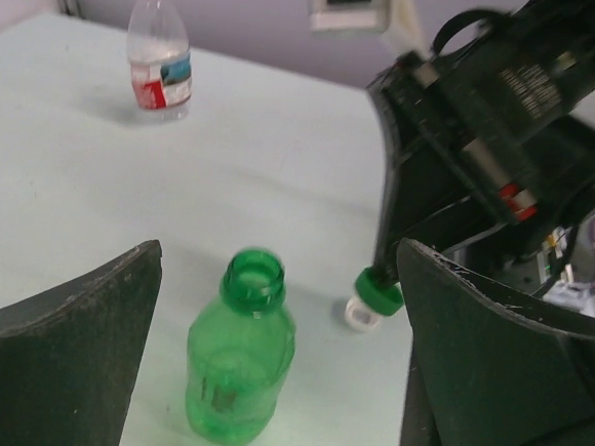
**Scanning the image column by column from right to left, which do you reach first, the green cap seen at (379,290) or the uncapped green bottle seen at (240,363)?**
The green cap.

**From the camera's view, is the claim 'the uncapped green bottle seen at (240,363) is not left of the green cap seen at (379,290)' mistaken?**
Yes.

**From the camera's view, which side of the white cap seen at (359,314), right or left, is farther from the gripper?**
Right.

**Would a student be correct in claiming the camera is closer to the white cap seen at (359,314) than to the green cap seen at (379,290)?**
No.

